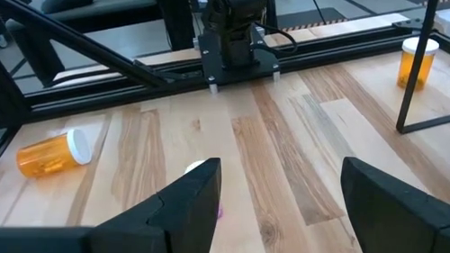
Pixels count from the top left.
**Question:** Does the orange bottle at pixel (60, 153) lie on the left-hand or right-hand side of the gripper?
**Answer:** Left.

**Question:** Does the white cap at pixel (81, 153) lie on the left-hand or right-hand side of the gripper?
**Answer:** Left.

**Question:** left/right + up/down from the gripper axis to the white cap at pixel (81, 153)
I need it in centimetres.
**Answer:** 22.7 cm left, then 10.8 cm down.

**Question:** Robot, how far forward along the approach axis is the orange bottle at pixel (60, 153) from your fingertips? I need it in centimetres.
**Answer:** 21.5 cm.

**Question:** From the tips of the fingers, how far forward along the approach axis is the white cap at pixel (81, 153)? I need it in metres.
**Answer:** 0.224 m.

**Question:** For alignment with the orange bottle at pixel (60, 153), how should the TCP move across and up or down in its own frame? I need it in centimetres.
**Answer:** 24.5 cm left, then 10.3 cm down.

